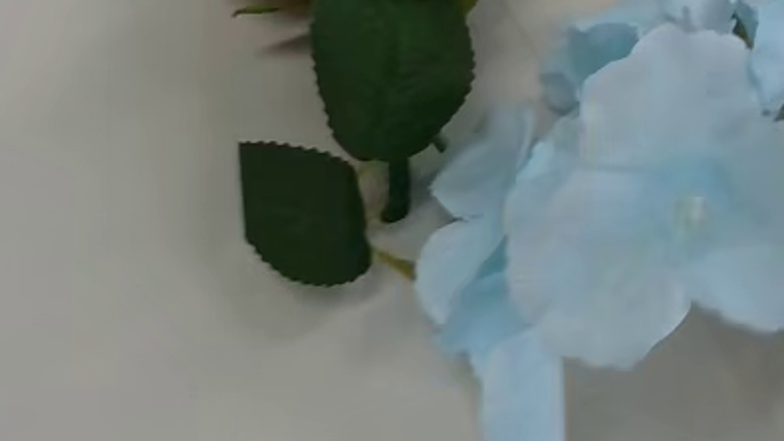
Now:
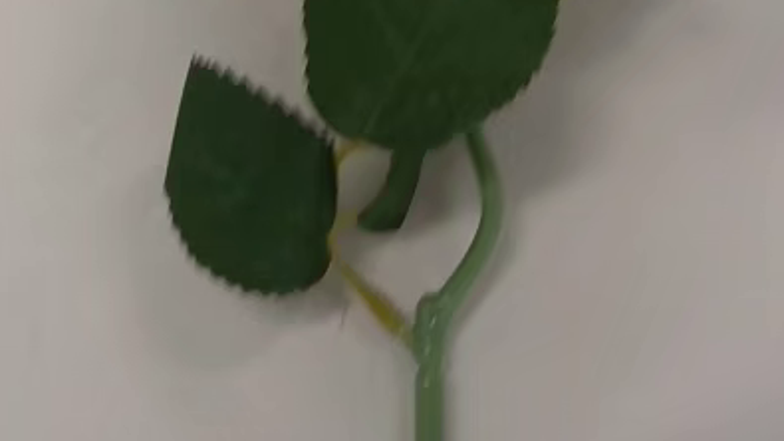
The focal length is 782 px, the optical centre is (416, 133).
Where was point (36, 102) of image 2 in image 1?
out of view
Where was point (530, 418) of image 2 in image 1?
out of view
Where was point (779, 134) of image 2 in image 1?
out of view
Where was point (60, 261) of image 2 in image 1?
out of view
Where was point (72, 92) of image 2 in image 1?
out of view
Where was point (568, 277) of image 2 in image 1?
out of view
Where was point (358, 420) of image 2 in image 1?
out of view
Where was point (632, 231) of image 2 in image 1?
out of view
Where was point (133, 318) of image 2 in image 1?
out of view
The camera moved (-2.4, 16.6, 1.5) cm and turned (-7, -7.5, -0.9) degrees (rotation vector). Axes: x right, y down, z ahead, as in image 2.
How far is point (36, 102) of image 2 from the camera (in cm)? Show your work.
Same point in image 1: out of view, so can't triangulate
Depth ~ 15.9 cm
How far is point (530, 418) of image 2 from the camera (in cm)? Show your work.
Same point in image 1: out of view, so can't triangulate
Depth ~ 15.9 cm
